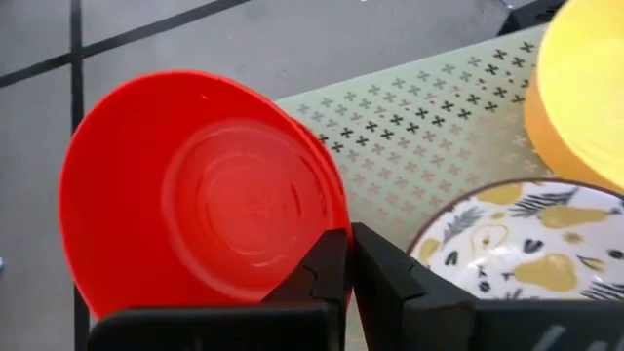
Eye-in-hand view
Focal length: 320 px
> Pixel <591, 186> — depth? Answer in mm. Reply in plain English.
From the viewpoint of this photo, pixel <591, 186> is 120 mm away.
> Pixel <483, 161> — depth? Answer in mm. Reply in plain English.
From the viewpoint of this photo, pixel <483, 161> is 180 mm away.
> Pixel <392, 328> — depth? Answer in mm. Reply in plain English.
From the viewpoint of this photo, pixel <392, 328> is 64 mm away.
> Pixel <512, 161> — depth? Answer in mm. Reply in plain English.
From the viewpoint of this photo, pixel <512, 161> is 177 mm away.
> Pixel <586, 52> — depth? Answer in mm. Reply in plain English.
From the viewpoint of this photo, pixel <586, 52> is 149 mm away.
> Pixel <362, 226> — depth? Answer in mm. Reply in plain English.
From the viewpoint of this photo, pixel <362, 226> is 102 mm away.
